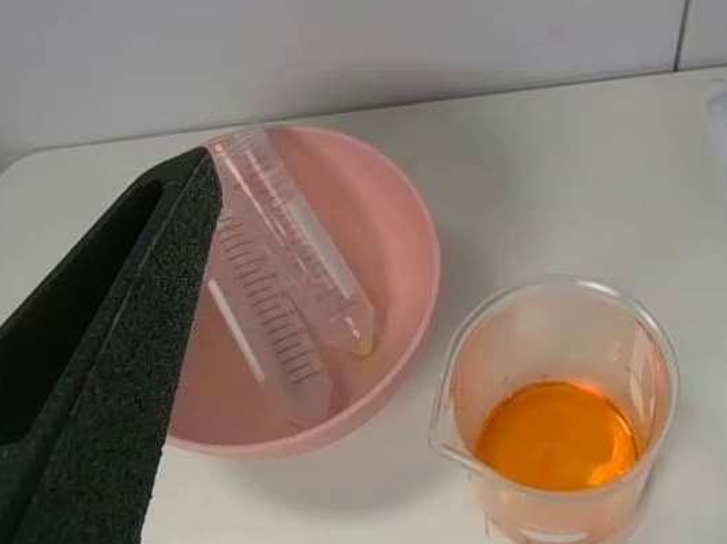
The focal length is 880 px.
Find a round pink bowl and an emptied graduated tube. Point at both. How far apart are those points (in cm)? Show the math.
Round pink bowl: at (362, 194), depth ≈ 41.2 cm
Emptied graduated tube: at (325, 293), depth ≈ 40.9 cm
Gap in the image plane ≈ 4.9 cm
Depth gap = 41.2 − 40.9 = 0.3 cm
Straight-line distance = √(gap in the image plane² + depth gap²) = √(4.9² + 0.3²) = 4.9 cm
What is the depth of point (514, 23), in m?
0.458
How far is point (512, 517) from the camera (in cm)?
34.4
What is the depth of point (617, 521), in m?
0.352
